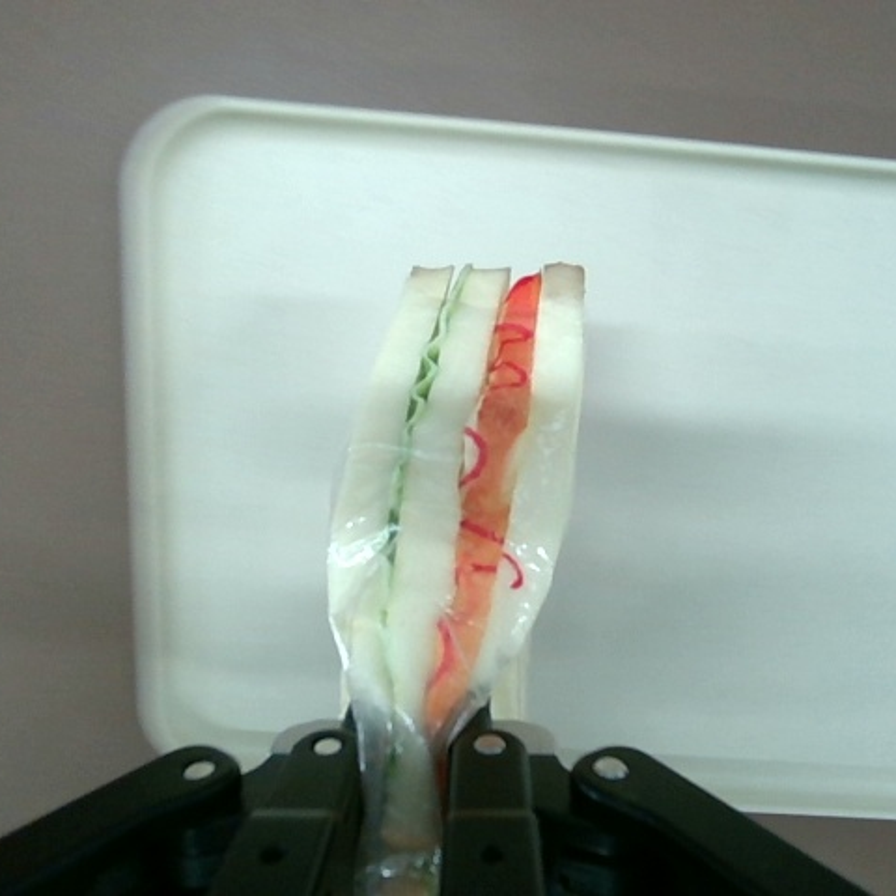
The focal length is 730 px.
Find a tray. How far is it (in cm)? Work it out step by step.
Pixel: (812, 602)
Opposite edges: (567, 751), (624, 135)
Size in the image = sqrt((624 - 567)**2 + (751 - 135)**2) = 619 px
Real size ~ 24.8 cm
Distance from the camera = focal length * real size / size in the image = 730 * 24.8 / 619 = 29.2 cm
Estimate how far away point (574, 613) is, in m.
0.298
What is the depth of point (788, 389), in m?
0.277
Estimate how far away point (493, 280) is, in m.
0.154
